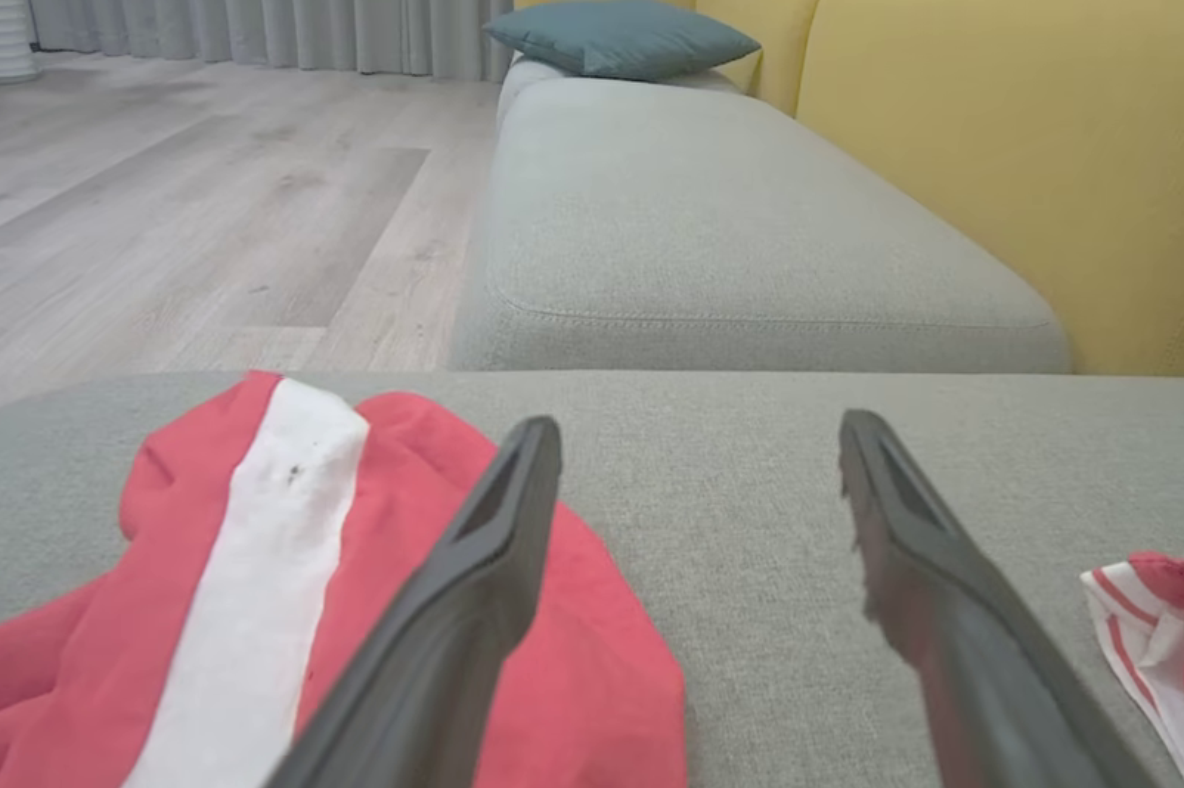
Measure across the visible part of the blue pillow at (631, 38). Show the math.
Real span ~ 64.7 cm
Edges: (486, 26), (757, 49)
Span in the image = sqrt((757 - 486)**2 + (49 - 26)**2) = 272 px
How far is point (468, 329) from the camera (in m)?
0.603
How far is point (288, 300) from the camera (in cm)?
124.0
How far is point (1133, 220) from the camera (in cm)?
65.8
